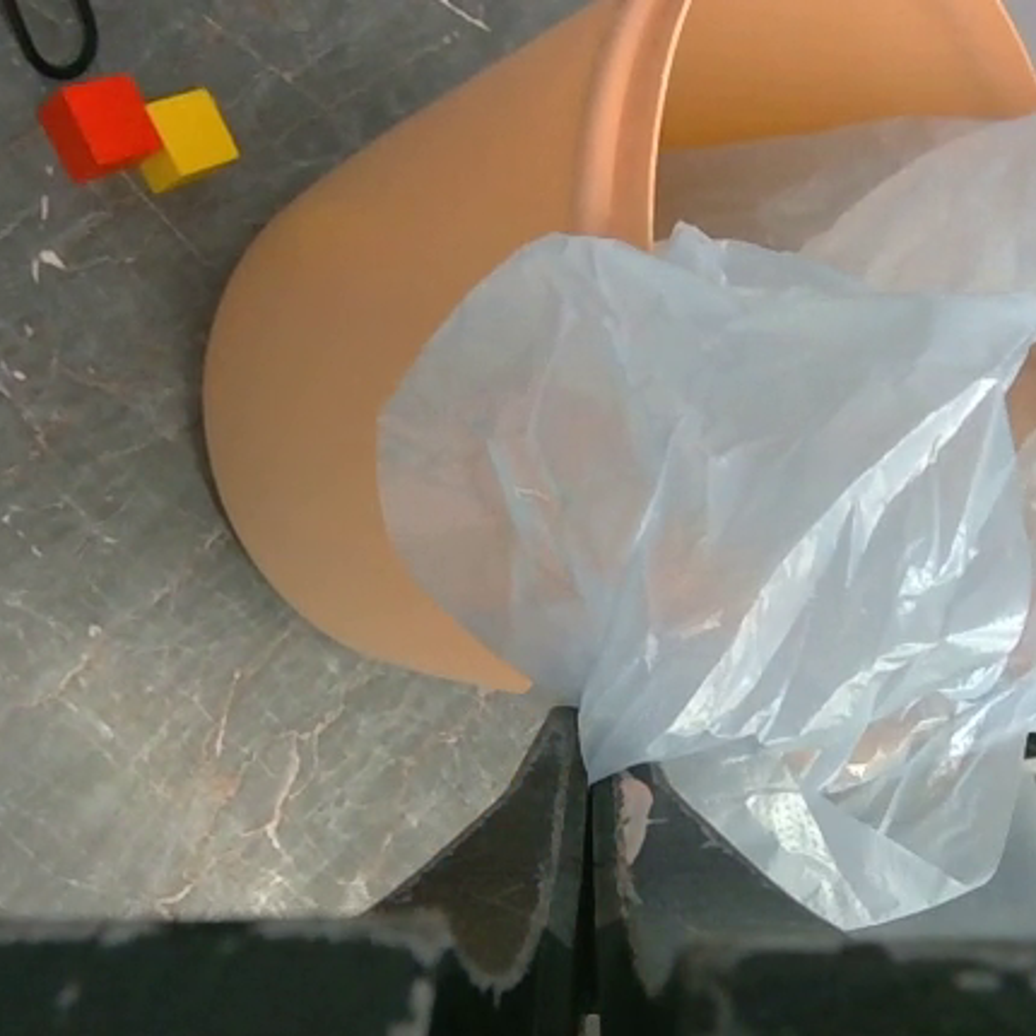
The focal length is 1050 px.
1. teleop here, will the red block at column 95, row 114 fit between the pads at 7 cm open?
Yes
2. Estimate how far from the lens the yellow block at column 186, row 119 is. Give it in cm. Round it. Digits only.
36
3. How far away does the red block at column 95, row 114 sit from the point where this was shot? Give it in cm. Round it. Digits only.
34
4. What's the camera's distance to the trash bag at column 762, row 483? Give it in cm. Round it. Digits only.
15
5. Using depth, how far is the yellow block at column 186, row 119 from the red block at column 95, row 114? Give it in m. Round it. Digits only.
0.03
